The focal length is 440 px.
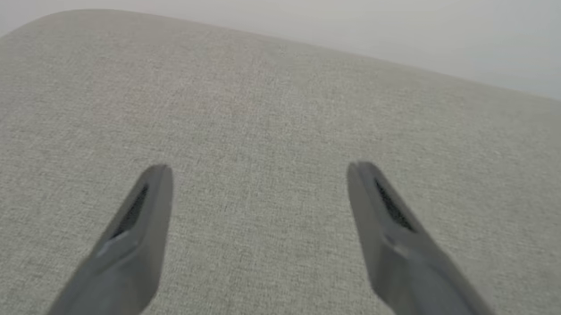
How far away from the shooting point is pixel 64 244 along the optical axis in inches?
8.73

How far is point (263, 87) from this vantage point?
36.5 centimetres

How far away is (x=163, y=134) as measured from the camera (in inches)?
11.71

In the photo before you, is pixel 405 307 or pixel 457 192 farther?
pixel 457 192

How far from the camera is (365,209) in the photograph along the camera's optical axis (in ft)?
0.299

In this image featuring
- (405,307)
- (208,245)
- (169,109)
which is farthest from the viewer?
(169,109)

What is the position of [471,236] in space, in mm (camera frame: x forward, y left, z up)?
(268, -111, -46)

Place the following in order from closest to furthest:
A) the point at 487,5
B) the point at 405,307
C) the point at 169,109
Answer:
the point at 405,307, the point at 169,109, the point at 487,5

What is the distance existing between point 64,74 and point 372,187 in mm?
333

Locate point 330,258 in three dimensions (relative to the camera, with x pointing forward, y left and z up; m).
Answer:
(0.241, -0.026, -0.053)

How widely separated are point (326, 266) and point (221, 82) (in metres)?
0.189

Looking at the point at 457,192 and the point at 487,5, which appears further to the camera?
the point at 487,5

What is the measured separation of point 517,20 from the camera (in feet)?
1.959

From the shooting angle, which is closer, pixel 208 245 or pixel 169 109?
pixel 208 245

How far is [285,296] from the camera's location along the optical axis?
0.724 feet

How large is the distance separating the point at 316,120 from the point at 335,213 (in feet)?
0.311

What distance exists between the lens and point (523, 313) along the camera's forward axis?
23.5 centimetres

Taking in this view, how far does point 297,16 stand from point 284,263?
46.4 centimetres

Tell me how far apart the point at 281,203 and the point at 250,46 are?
0.753ft

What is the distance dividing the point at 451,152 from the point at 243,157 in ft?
0.512

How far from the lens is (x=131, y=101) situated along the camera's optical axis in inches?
12.84

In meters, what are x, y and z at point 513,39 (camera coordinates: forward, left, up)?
(0.615, -0.328, 0.167)

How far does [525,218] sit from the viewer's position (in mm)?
288
